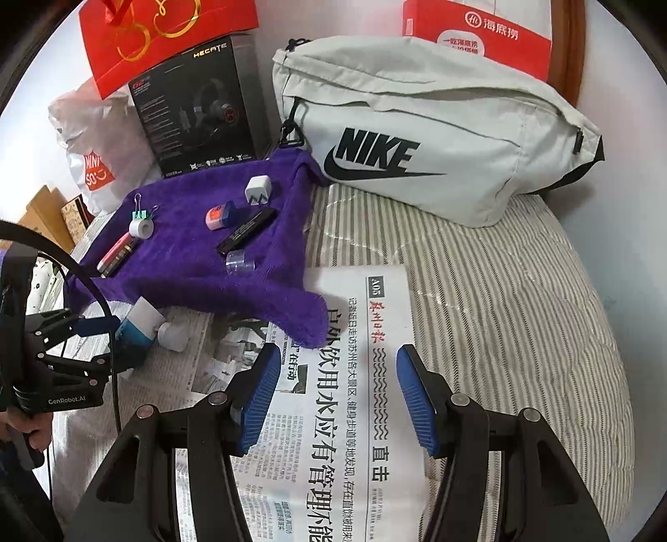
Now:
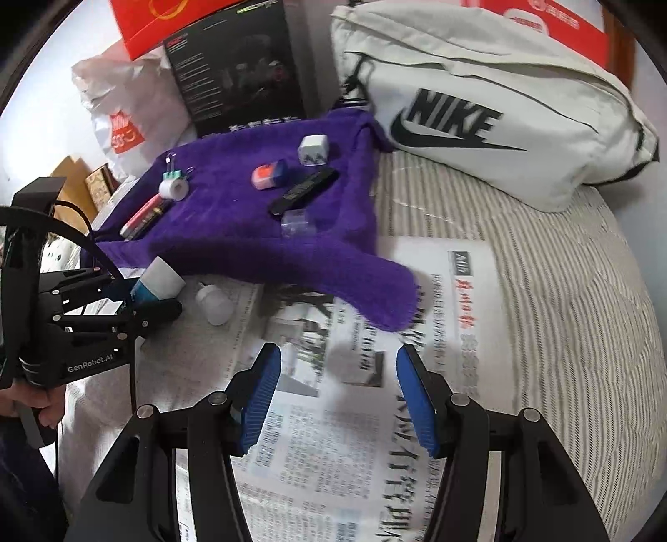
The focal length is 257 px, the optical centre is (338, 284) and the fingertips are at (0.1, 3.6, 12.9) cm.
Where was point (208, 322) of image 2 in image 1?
[171, 348]
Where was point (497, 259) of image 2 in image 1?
[414, 279]
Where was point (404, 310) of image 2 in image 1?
[320, 331]
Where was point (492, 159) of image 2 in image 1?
[415, 185]
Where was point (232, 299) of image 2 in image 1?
[191, 326]
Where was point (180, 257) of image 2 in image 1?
[149, 292]
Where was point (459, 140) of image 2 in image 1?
[383, 172]
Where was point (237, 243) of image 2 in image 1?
[191, 281]
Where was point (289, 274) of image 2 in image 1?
[234, 304]
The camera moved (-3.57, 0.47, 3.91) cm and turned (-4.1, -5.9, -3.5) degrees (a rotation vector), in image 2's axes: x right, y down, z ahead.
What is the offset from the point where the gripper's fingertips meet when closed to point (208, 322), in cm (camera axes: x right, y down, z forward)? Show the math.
Match in image 1: (171, 348)
Lens distortion: too large to triangulate
Depth ≈ 17.6 cm
Right of the camera ≈ -10.0 cm
Down from the camera ≈ 3.0 cm
From the fingertips = (right, down, depth) - fingertips = (-10.0, 3.0, 17.6) - (0.1, 3.6, 12.9) = (-10.1, -0.6, 4.7) cm
Would closing now pinch that exact spot? no
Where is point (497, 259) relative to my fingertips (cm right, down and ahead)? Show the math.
Match in image 1: (414, 279)
Lens distortion: too large to triangulate
Depth ≈ 17.7 cm
Right of the camera ≈ 12.8 cm
Down from the camera ≈ -2.0 cm
From the fingertips = (right, down, depth) - fingertips = (12.8, -2.0, 17.7) - (0.1, 3.6, 12.9) = (12.7, -5.6, 4.8) cm
Would closing now pinch that exact spot? no
